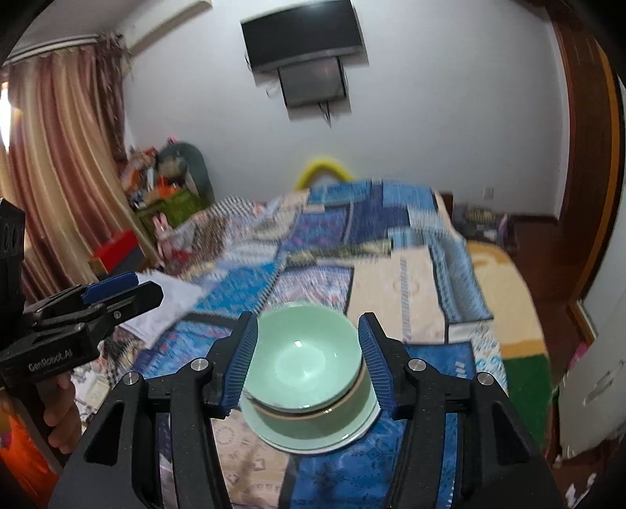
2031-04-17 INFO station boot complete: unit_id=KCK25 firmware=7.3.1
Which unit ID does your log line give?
KCK25
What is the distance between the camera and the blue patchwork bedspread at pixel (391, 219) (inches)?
27 inches.
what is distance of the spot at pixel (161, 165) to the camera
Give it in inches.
62 inches.
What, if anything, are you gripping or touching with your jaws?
Apparently nothing; the dishes sit between the jaws
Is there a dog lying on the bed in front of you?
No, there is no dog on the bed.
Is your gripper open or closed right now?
Open
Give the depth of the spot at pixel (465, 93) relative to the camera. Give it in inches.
41 inches.
